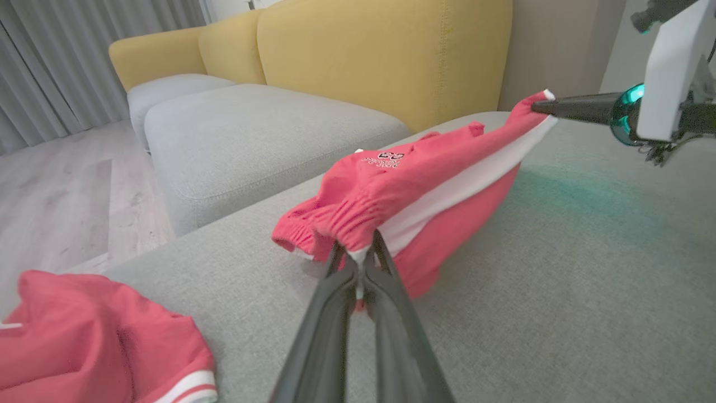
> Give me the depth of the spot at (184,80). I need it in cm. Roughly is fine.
Looks like 169 cm.
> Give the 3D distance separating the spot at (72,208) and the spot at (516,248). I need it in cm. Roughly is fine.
Roughly 172 cm in a straight line.
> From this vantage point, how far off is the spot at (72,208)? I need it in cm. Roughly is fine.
I'd say 118 cm.
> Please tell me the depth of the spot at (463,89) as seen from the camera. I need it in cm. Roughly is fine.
It's 68 cm away.
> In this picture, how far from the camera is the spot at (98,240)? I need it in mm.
957 mm, roughly.
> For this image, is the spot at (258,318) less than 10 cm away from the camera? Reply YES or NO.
NO.
